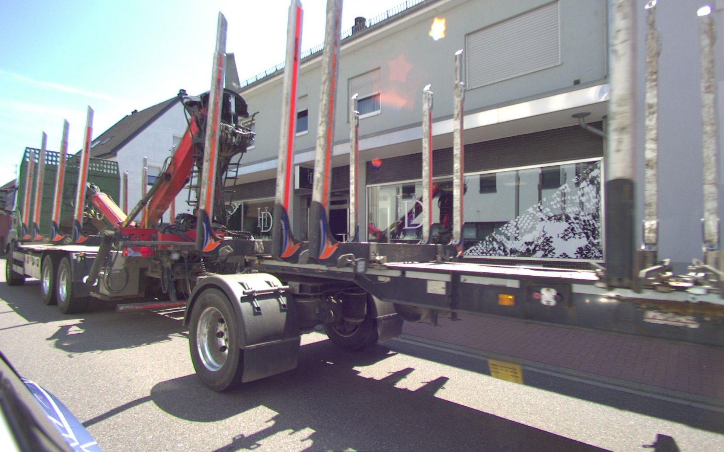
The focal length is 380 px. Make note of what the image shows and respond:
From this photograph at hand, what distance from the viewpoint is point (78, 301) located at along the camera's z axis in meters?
6.75

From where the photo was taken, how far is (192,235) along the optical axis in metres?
5.57

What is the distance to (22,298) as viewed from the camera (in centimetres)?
857

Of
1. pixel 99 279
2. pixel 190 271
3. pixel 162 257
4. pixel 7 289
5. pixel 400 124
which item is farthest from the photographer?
pixel 7 289

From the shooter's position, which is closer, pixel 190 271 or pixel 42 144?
pixel 190 271

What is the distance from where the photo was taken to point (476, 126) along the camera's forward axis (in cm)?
438

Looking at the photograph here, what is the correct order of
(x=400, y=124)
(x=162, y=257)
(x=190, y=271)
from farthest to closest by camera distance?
1. (x=190, y=271)
2. (x=162, y=257)
3. (x=400, y=124)

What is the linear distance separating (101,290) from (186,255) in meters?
2.13

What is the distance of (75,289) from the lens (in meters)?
6.80

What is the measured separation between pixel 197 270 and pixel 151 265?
2.99ft

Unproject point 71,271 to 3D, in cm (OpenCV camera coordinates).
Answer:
(-507, 80, 668)

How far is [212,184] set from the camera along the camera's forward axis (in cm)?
631

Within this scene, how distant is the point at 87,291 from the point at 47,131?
4.72m

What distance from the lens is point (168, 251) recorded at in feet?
17.1

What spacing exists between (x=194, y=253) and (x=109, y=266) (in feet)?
4.61

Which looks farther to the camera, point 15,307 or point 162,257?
point 15,307

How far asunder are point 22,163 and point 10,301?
149 inches

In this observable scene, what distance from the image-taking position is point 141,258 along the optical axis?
18.4ft

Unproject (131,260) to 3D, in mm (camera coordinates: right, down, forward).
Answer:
(-3351, 524, 5613)

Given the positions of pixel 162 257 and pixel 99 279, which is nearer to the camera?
pixel 162 257

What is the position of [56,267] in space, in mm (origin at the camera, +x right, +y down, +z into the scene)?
(-5807, 814, 7284)

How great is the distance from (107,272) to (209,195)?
6.06ft

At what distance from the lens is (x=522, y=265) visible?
289cm
